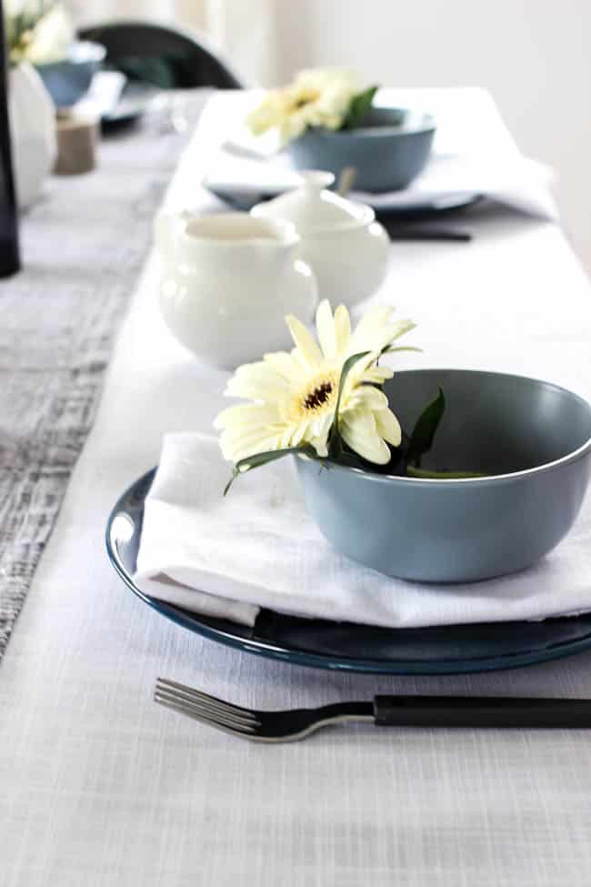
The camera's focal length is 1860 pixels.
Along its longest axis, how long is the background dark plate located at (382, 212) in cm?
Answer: 27 cm
